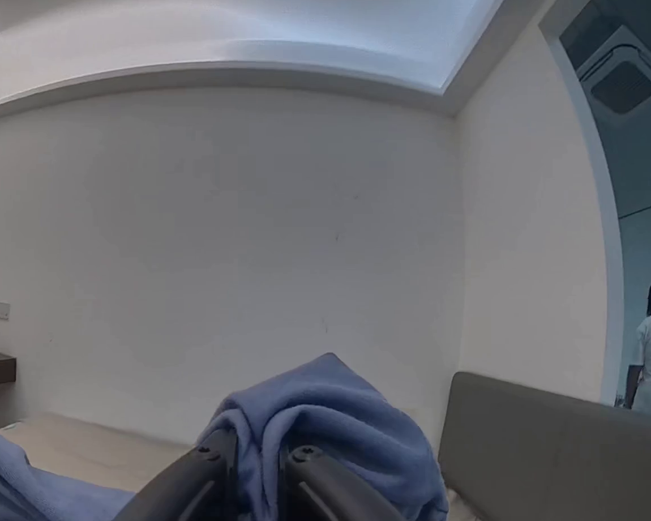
### Which lies at a shorter distance from the camera: the surface at <295, 48> or the surface at <69, 383>? Tell me briefly.
Looks like the surface at <69, 383>.

### Which lies at a shorter distance from the camera: the surface at <362, 351> or the surface at <385, 135>? Tell me briefly.
Looks like the surface at <362, 351>.

### Which lies at a shorter distance from the camera: the surface at <356, 491> or the surface at <298, 336>? Tell me briefly.
Looks like the surface at <356, 491>.

